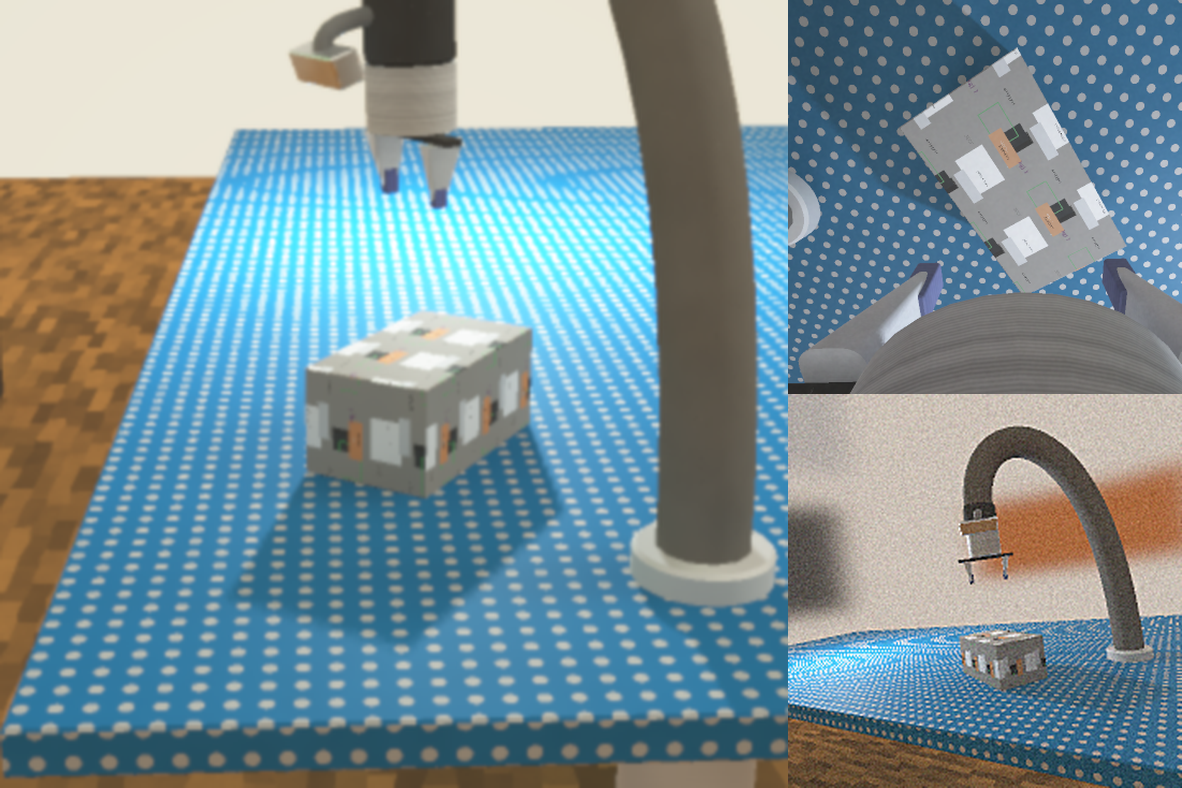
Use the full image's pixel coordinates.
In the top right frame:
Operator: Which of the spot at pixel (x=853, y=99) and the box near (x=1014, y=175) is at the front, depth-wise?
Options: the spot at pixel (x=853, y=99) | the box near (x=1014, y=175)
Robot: the box near (x=1014, y=175)
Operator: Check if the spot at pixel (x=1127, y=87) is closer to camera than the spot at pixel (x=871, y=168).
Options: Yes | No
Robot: Yes
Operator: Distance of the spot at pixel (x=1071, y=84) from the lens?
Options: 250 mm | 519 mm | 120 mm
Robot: 250 mm
